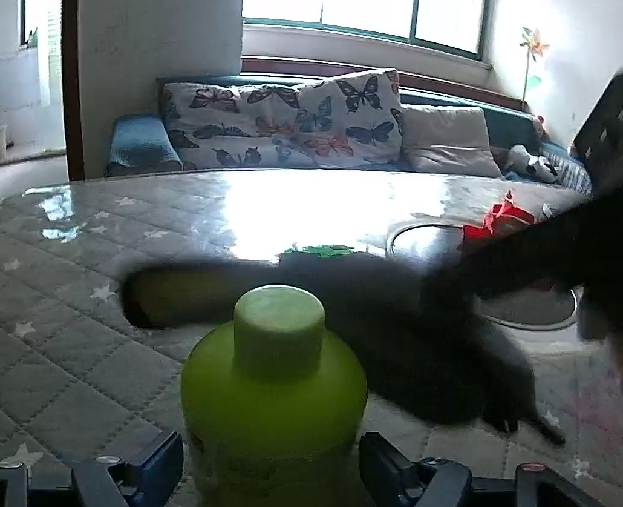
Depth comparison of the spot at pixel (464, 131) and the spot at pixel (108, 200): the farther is the spot at pixel (464, 131).
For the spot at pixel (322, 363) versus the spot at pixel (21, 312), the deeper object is the spot at pixel (21, 312).
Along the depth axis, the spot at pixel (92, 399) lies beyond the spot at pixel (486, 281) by 87 millimeters.
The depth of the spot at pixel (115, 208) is 500 millimeters.
